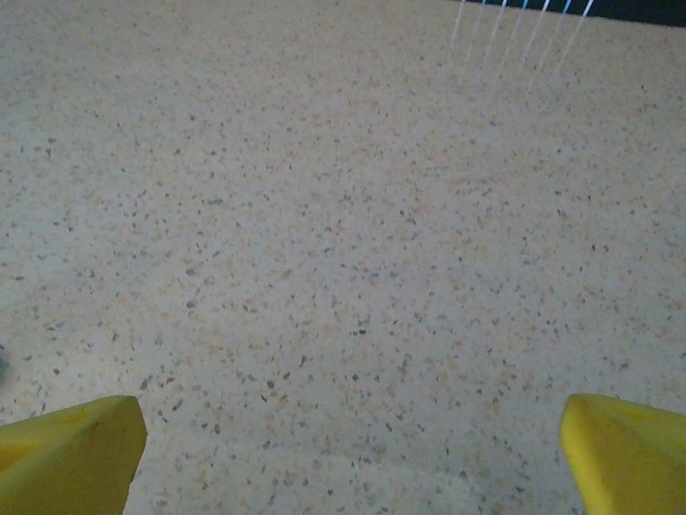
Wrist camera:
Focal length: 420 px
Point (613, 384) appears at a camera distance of 17.2 cm.
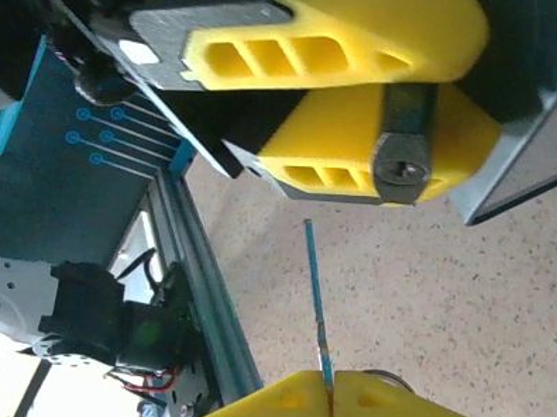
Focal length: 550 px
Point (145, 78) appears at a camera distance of 14.3 cm.
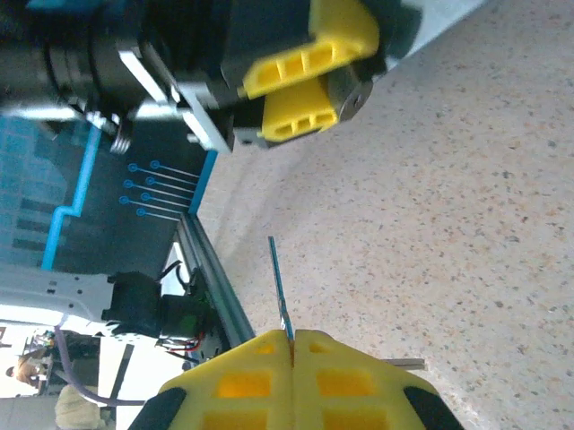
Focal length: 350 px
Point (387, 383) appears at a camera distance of 6.3 cm.
